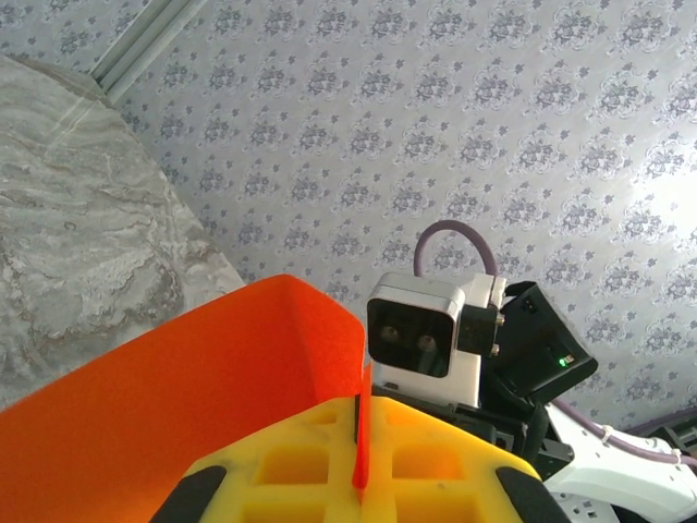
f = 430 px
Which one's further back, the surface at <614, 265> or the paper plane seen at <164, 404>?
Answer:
It would be the surface at <614, 265>.
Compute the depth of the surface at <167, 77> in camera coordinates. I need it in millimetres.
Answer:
The camera is 735 mm from the surface at <167, 77>.
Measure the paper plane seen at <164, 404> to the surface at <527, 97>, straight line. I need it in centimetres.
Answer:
63 cm
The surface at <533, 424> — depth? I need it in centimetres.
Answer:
The depth is 28 cm.
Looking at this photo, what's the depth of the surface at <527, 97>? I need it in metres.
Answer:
About 0.62 m from the camera.
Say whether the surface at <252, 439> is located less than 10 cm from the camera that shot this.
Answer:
Yes.
